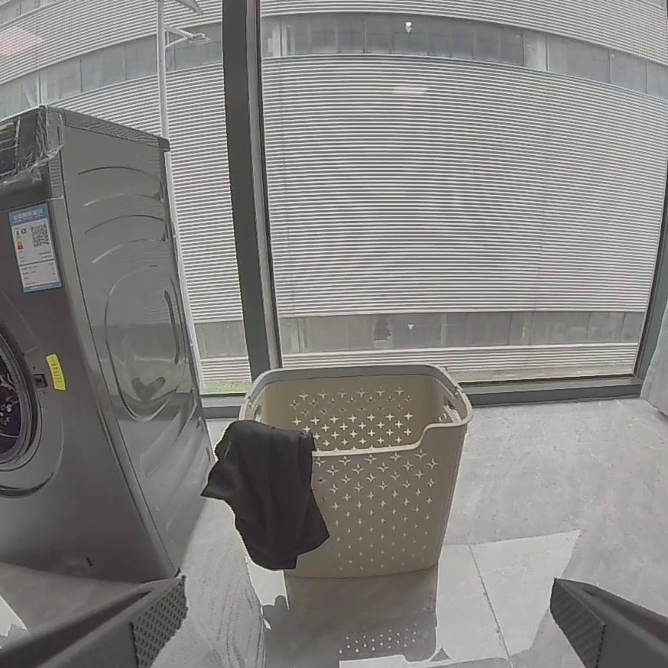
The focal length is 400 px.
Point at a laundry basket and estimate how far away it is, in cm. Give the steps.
Pixel: (390, 427)
Opposite edges: (354, 367), (362, 575)
Size in the image = √((362 - 354)² + (575 - 367)²) = 208 px
Actual size ≈ 41.7 cm
Depth = focal length × actual size / size in the image = 400 × 41.7 / 208 = 80.2 cm
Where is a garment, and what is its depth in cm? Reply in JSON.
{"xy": [262, 464], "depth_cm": 56.7}
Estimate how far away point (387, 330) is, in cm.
133.7
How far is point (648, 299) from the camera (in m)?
1.351
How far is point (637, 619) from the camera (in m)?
0.069
